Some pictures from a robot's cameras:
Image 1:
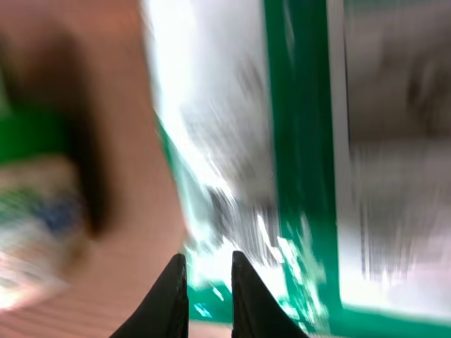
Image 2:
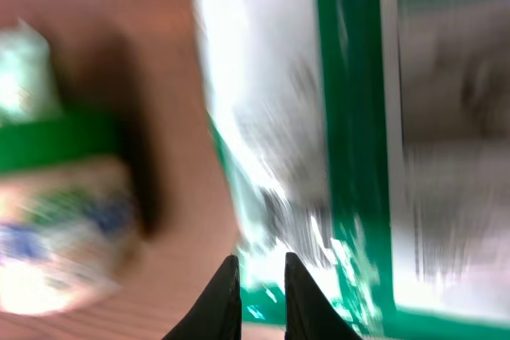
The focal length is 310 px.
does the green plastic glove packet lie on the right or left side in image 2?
Right.
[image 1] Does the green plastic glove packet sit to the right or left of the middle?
Right.
